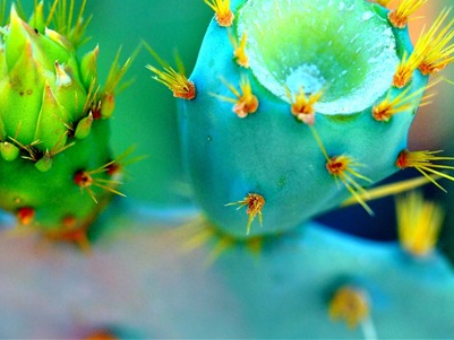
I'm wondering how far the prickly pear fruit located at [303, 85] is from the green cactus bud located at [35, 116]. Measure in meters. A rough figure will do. Approx. 0.04 m
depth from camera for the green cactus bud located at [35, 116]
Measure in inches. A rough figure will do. Approx. 9 in
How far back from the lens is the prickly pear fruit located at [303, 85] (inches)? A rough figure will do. Approx. 9 in
